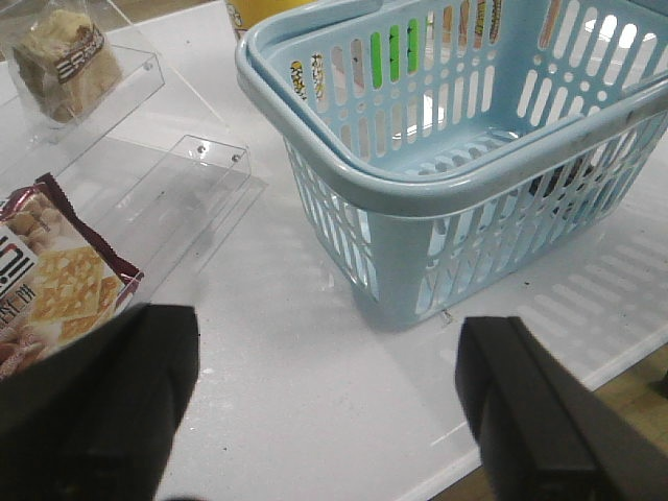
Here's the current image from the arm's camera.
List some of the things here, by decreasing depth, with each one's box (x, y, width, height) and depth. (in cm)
clear plastic tray: [0, 0, 259, 302]; 57.4 cm
light blue plastic basket: [237, 0, 431, 325]; 54.5 cm
clear snack package: [0, 0, 122, 126]; 41.0 cm
clear snack package: [0, 174, 142, 207]; 38.2 cm

